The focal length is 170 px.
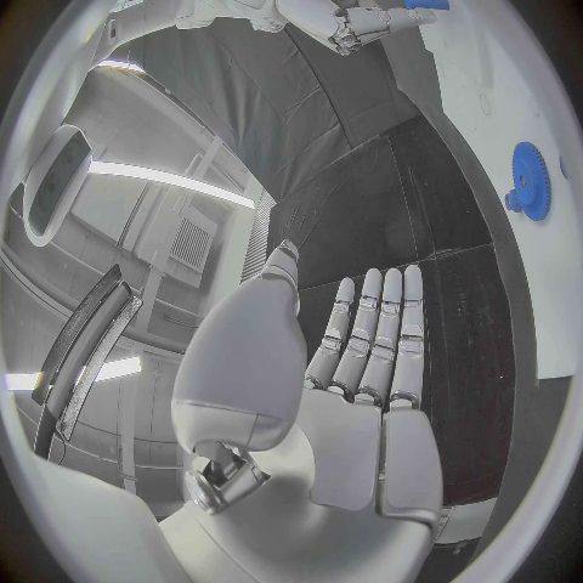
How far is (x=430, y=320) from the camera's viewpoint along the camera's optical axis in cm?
49.5

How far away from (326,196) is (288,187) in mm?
416

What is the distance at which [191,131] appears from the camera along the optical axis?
5.288ft

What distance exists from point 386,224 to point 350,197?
9.89 inches

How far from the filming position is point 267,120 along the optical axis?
32.99 inches

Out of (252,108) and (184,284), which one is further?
(184,284)

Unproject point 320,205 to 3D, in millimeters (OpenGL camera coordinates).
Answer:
(155, 414, -936)

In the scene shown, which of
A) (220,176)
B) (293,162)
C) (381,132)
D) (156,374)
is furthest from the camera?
(220,176)

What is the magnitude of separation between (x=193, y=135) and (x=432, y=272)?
2.81 m

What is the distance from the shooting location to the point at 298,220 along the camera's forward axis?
1043mm

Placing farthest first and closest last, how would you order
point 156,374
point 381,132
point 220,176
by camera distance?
point 220,176
point 156,374
point 381,132

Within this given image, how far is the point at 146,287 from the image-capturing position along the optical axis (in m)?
1.25

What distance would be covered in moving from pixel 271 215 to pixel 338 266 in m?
0.76

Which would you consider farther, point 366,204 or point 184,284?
point 184,284

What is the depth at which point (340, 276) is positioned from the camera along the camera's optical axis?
74.8cm

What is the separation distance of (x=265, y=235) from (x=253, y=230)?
267 mm

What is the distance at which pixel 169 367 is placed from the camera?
1.51 m

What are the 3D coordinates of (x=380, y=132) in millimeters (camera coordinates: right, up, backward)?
(510, 750, -722)

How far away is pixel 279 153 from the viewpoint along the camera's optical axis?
1.01m

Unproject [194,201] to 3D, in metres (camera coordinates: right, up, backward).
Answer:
(-1.278, 0.938, -1.784)

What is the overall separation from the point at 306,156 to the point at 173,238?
4.990 ft

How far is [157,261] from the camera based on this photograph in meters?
1.36
